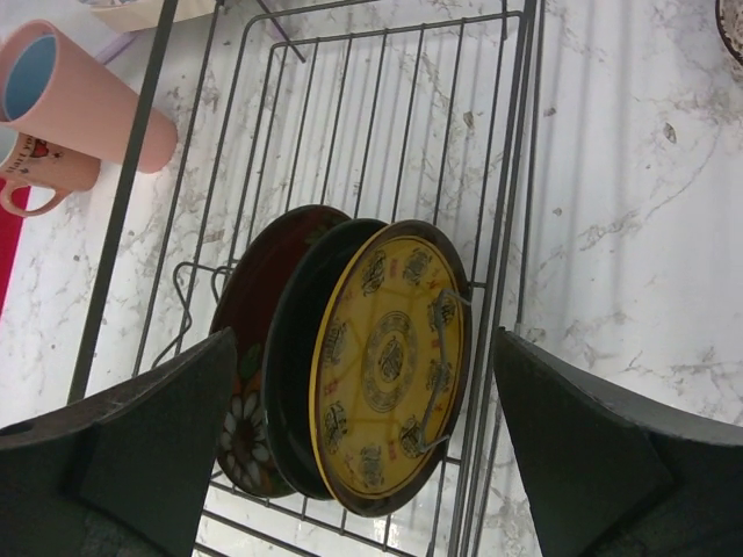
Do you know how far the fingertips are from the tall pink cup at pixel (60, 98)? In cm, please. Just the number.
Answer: 33.4
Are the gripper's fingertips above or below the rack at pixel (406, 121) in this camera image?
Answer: below
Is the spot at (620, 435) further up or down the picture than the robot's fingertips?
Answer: down
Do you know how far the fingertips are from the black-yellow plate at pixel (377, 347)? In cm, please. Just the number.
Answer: 8.9
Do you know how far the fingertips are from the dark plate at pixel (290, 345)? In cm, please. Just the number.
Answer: 5.6
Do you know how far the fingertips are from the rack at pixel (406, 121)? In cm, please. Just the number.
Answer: 25.0
